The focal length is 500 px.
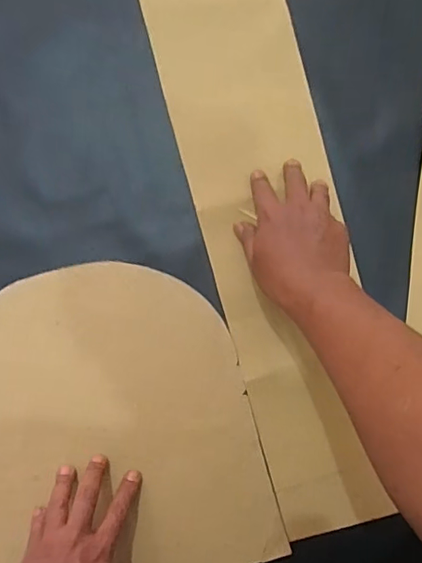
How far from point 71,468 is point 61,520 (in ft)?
0.19

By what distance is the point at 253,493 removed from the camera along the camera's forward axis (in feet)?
1.61

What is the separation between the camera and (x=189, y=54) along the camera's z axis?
526 millimetres

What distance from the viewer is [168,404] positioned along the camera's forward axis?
50.7cm

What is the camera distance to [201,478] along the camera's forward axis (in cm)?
49.8

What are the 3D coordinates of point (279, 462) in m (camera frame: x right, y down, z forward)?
(0.070, 0.185, 0.492)

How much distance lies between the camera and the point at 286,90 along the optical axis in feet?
1.72

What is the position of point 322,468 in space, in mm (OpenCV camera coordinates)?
(112, 189, 483)

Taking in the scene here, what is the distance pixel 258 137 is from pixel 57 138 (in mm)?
198

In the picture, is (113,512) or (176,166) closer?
(113,512)

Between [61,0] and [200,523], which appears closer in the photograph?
[200,523]

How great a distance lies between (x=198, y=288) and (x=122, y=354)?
102mm

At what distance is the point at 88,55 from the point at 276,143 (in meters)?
0.21

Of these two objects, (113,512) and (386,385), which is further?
(113,512)

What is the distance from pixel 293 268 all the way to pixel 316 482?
229mm

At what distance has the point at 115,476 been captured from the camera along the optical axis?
1.625 ft

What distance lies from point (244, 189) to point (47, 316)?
23.2 centimetres

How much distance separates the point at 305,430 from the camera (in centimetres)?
49.0

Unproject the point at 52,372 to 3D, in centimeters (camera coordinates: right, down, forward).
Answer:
(-15.6, 9.2, 50.3)

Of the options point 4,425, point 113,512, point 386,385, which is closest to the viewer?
point 386,385

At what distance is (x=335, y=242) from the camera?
427 mm

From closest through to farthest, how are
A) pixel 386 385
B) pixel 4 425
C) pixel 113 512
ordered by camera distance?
pixel 386 385, pixel 113 512, pixel 4 425

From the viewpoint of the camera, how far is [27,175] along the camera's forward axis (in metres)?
0.53
